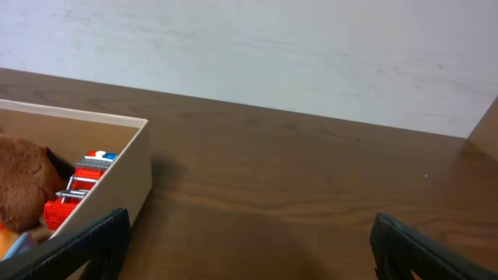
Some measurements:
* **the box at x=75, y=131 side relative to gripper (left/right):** left
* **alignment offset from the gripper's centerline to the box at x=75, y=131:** left 20.0 centimeters; down 4.1 centimeters
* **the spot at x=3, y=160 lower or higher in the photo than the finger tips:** higher
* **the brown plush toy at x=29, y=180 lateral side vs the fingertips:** left
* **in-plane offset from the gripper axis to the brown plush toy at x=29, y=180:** left 20.1 centimeters; down 5.9 centimeters
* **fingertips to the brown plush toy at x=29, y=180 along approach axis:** 12.1 centimeters
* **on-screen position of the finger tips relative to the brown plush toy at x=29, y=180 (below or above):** below
